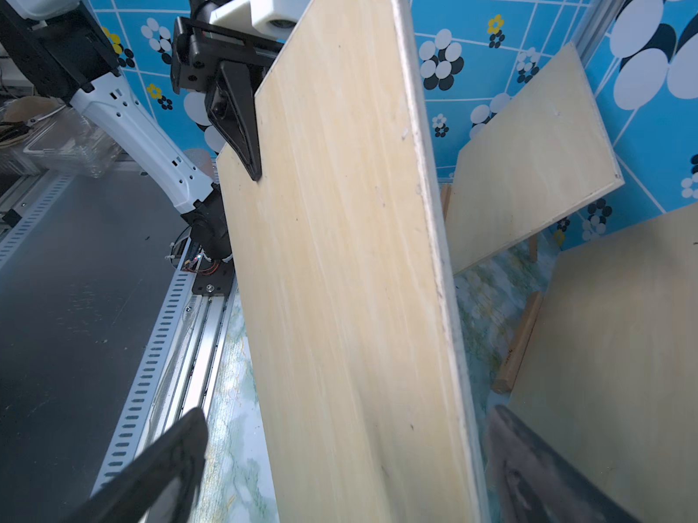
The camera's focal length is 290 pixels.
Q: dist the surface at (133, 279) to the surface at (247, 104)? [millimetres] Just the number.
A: 490
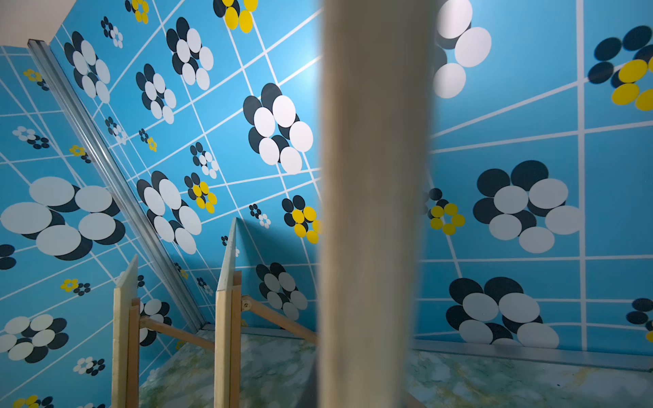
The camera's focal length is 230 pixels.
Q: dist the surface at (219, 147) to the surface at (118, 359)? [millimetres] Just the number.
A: 401
